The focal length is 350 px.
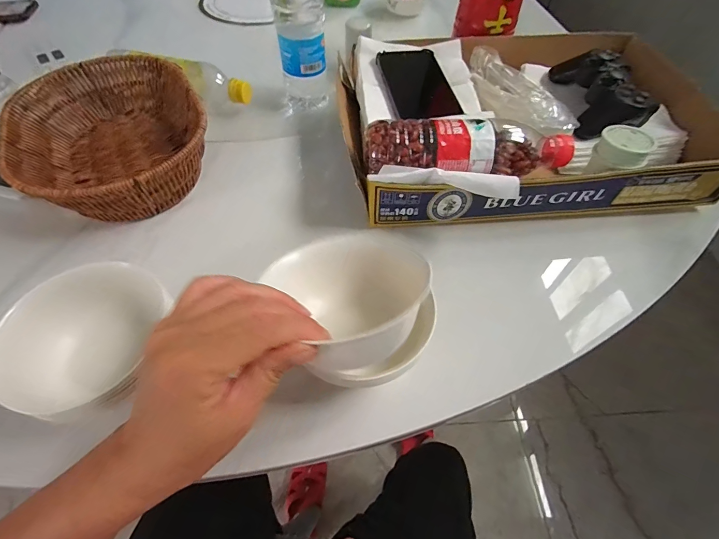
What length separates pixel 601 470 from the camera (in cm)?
91.5

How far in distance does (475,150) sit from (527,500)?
3.108 feet

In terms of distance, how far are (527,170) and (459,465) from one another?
1.422ft

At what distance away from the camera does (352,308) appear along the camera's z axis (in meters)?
0.253

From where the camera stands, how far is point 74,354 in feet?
0.908

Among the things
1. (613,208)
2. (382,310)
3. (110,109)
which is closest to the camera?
(382,310)

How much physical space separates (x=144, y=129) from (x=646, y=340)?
1386 millimetres

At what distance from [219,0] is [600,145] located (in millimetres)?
851

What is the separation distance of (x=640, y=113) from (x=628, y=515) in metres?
0.978

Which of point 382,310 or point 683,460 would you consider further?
point 683,460

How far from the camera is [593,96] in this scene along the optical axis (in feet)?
1.446

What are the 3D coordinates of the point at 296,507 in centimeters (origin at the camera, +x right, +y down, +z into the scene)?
(-15.2, 57.5, 84.9)

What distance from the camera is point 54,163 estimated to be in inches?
16.34

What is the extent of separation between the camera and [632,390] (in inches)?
41.32

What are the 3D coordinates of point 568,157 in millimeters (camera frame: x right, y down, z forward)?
(208, -111, 350)

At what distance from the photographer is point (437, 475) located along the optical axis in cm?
51.2

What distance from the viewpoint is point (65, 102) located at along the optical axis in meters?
0.473

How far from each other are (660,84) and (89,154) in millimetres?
736

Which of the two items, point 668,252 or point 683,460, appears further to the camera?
point 683,460

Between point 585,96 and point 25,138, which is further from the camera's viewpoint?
point 585,96

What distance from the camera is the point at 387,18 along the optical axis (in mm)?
778

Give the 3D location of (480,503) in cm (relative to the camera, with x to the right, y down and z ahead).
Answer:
(30.4, 58.7, 88.2)

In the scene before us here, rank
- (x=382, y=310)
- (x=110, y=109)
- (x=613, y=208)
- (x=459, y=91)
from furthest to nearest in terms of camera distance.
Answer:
(x=110, y=109), (x=459, y=91), (x=613, y=208), (x=382, y=310)
